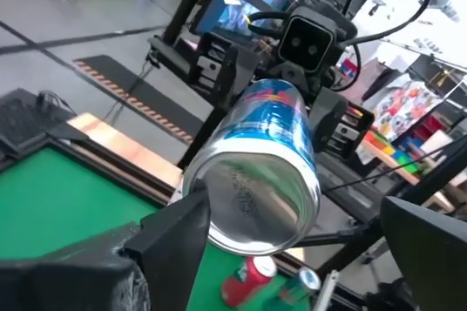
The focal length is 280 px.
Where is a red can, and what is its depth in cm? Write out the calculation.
Pixel: (253, 275)
Edges: (238, 268), (257, 291)
Size in pixels = sqrt((257 - 238)^2 + (291 - 268)^2) = 30 px
Real size: about 5.8 cm
Depth = focal length * real size / size in pixels = 280 * 5.8 / 30 = 54.1 cm
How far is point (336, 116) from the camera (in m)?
0.237
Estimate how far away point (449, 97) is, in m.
4.284
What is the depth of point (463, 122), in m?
4.235
